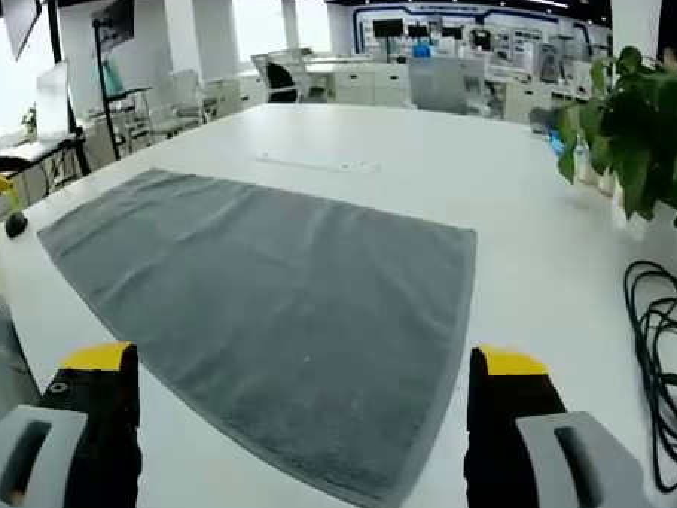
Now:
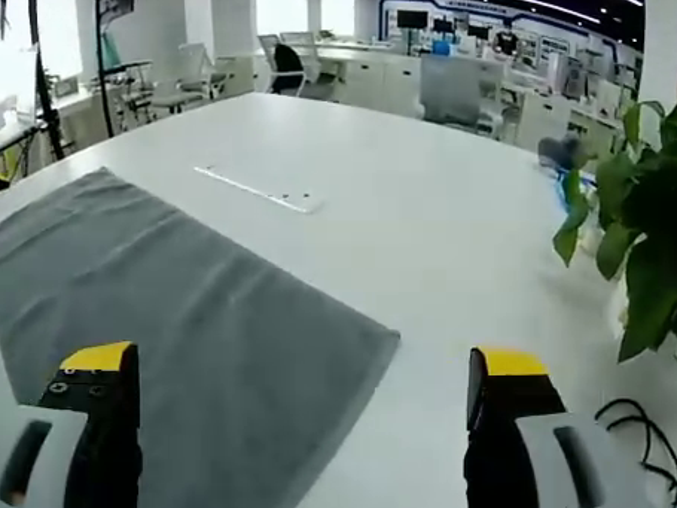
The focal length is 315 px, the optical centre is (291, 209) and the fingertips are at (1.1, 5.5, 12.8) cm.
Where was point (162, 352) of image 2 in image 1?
[304, 272]
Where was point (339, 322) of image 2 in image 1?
[431, 229]
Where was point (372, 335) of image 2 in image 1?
[456, 234]
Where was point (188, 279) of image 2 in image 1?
[297, 224]
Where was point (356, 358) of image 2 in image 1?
[453, 248]
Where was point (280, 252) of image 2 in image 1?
[363, 199]
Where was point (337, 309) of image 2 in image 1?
[424, 222]
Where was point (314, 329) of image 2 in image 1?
[416, 237]
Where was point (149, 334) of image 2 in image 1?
[278, 266]
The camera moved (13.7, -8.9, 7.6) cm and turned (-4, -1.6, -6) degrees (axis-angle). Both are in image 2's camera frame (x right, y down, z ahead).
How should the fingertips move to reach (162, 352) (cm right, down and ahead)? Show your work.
Same point in image 1: (304, 272)
Lens distortion: too large to triangulate
Depth ≈ 25.8 cm
Right of the camera ≈ -12.2 cm
Down from the camera ≈ 13.6 cm
From the fingertips = (right, down, depth) − fingertips = (-12.2, 13.6, 25.8) − (1.1, 5.5, 12.8) = (-13.3, 8.1, 13.0) cm
Between the fingers? no
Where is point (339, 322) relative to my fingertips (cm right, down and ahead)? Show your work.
Same point in image 1: (431, 229)
Lens distortion: too large to triangulate
Depth ≈ 28.9 cm
Right of the camera ≈ 4.7 cm
Down from the camera ≈ 11.0 cm
From the fingertips = (right, down, depth) − fingertips = (4.7, 11.0, 28.9) − (1.1, 5.5, 12.8) = (3.6, 5.5, 16.1) cm
Between the fingers? no
